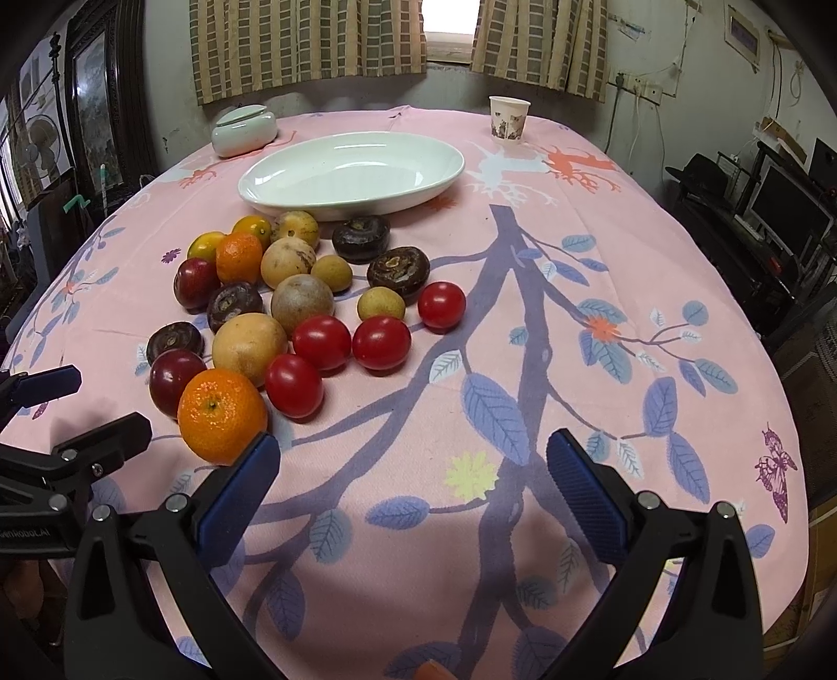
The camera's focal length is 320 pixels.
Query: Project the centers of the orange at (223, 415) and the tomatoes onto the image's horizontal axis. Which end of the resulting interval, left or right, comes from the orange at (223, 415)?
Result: left
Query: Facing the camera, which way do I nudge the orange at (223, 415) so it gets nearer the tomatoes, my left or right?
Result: left
